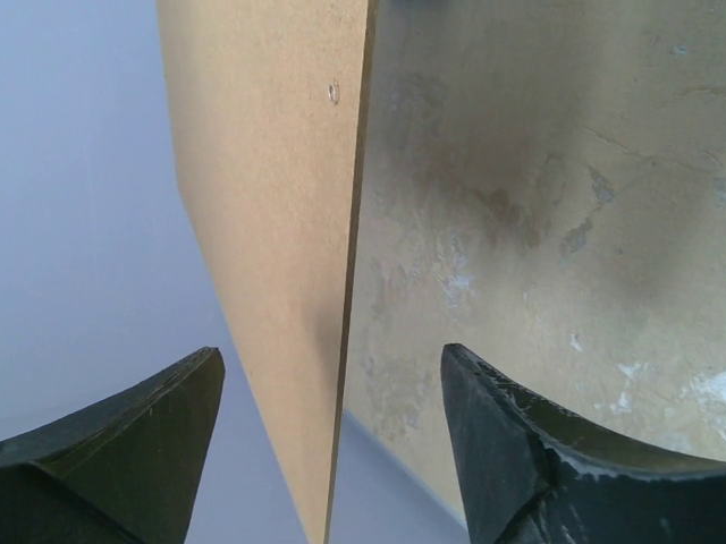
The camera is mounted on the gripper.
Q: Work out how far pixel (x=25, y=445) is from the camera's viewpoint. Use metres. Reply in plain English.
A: It's 0.076 m away.
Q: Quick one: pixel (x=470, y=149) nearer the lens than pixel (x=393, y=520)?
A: Yes.
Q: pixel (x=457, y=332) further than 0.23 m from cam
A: Yes.
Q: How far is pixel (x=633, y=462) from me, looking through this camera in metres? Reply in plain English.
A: The camera is 0.065 m from pixel (x=633, y=462).
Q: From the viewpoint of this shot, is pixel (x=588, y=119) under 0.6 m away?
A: Yes.
